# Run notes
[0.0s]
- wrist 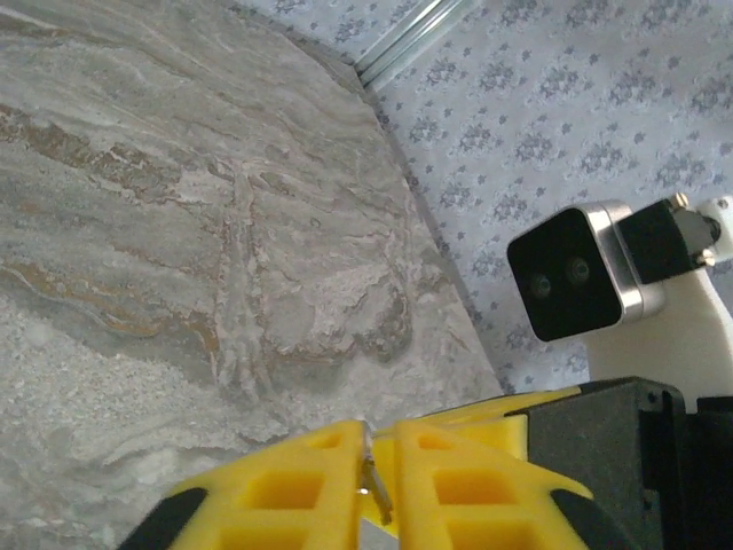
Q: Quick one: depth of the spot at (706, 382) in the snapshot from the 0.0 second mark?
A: 5.2 inches
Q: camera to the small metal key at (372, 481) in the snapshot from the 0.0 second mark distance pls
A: 3.7 inches
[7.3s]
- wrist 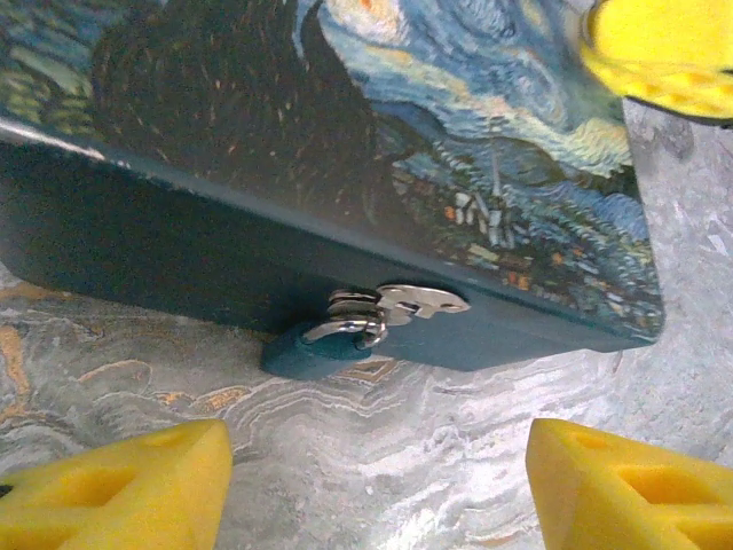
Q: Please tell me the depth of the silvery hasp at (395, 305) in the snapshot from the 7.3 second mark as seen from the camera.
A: 4.0 inches
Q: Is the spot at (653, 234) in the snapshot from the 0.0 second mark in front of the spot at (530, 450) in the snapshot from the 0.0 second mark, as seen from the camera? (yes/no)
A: no
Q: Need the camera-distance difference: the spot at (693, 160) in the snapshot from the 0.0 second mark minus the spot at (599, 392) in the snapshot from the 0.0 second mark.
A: 16.1 inches
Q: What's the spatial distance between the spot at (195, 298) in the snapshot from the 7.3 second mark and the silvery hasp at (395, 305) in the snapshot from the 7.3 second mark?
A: 2.1 inches
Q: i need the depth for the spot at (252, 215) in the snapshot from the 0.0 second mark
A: 15.0 inches
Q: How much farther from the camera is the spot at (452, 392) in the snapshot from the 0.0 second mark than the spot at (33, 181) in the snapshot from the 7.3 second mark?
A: 17.2 inches
